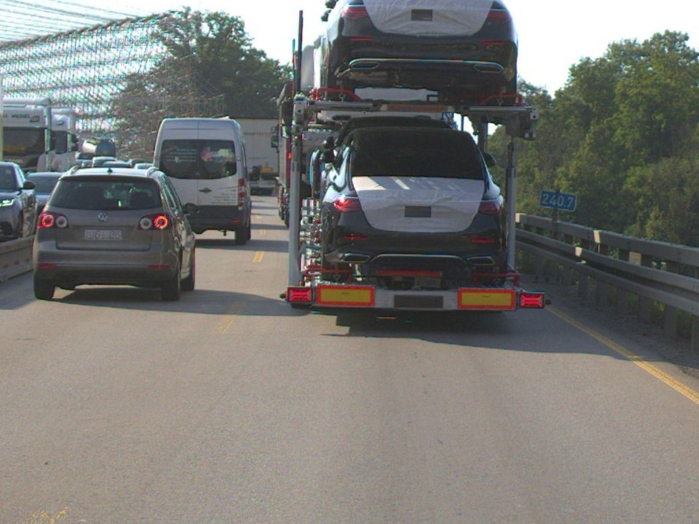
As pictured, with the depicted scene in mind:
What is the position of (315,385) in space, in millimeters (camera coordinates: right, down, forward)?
(-242, 880, 17055)

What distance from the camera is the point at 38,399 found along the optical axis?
15672 millimetres

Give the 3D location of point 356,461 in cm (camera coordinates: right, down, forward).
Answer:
(4, 105, 1254)

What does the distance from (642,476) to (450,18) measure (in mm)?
10875

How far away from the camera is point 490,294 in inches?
895

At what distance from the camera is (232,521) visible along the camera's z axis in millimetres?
10348

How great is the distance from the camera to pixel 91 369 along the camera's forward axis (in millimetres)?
17974

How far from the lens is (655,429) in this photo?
14412mm

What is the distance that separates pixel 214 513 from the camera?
10624 mm

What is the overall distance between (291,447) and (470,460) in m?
1.07

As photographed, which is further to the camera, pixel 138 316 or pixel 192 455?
pixel 138 316

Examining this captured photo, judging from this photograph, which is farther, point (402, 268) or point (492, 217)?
point (402, 268)

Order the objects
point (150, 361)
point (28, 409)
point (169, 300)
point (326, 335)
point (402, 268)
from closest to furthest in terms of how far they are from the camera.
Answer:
point (28, 409) → point (150, 361) → point (326, 335) → point (402, 268) → point (169, 300)

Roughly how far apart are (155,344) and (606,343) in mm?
4187

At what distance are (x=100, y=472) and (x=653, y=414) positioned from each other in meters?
4.67

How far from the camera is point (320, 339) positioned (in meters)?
22.1

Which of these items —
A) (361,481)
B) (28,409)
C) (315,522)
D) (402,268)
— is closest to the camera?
(315,522)

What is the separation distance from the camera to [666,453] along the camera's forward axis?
43.2ft

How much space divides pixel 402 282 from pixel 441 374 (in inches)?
205

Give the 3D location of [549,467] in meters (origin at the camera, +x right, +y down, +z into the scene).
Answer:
(1.05, 1.07, 12.41)

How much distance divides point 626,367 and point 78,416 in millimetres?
5780

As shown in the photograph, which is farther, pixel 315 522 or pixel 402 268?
pixel 402 268

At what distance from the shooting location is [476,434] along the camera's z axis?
1391cm
